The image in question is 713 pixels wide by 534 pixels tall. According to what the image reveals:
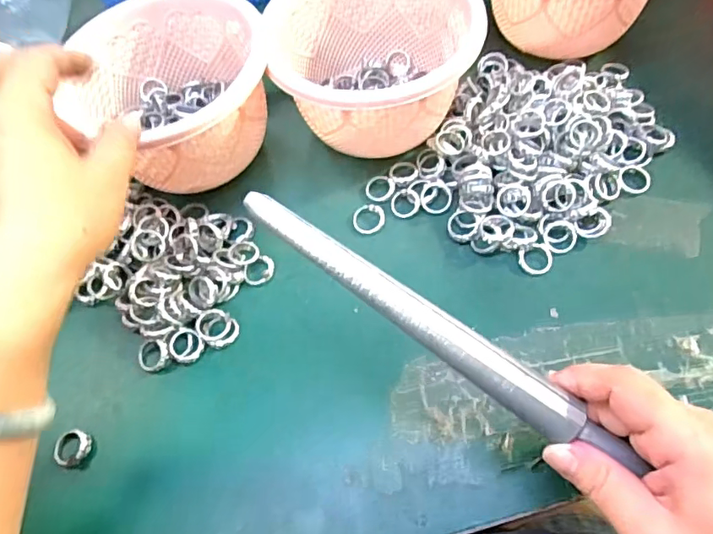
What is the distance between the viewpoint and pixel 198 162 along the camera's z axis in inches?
14.37

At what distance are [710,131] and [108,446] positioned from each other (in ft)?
1.53

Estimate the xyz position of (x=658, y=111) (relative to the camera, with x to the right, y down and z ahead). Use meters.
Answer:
(0.232, -0.119, 0.417)

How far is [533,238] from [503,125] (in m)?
0.09

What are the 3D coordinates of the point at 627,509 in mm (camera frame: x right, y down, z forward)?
(116, 104, 233)

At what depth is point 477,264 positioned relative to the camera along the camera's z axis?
1.178 ft

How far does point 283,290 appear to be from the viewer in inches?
14.24

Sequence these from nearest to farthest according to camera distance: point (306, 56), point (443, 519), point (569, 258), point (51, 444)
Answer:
point (443, 519), point (51, 444), point (569, 258), point (306, 56)

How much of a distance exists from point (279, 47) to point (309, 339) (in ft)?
0.65

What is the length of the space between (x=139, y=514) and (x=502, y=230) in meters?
0.28

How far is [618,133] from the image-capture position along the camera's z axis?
38.3 centimetres

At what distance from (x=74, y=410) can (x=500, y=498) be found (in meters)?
0.25

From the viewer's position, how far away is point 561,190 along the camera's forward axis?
369 mm

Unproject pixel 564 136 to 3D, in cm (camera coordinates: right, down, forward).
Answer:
(14.5, -9.1, 37.8)

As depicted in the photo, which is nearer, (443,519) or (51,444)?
(443,519)

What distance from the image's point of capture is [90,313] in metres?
0.36

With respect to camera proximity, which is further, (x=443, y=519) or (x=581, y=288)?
(x=581, y=288)

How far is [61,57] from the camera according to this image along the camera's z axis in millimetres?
264

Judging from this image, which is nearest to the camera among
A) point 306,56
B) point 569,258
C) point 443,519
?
point 443,519

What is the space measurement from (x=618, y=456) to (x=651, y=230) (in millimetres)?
176

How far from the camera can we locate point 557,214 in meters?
0.36

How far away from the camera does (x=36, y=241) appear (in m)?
0.23

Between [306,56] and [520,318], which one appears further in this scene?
[306,56]
